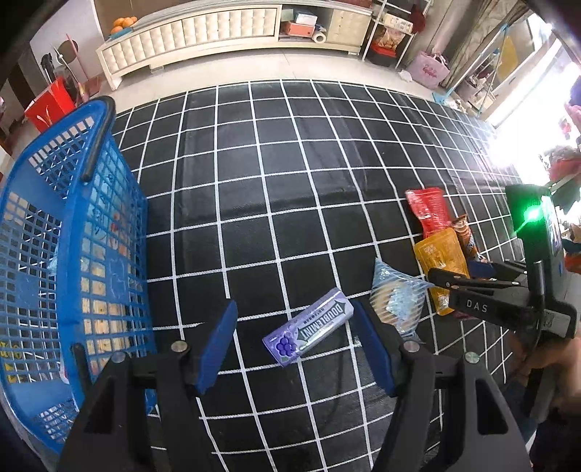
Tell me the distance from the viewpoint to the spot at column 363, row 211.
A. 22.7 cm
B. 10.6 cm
A. 22.7 cm
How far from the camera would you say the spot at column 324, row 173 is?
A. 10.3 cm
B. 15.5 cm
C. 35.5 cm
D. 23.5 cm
D. 23.5 cm
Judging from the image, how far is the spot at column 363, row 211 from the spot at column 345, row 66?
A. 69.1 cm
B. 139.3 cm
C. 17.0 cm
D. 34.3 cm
B. 139.3 cm
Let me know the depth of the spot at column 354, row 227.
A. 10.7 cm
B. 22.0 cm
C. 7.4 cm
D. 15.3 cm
B. 22.0 cm
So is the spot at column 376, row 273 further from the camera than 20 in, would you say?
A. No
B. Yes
A. No
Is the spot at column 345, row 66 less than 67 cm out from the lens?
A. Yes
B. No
B. No
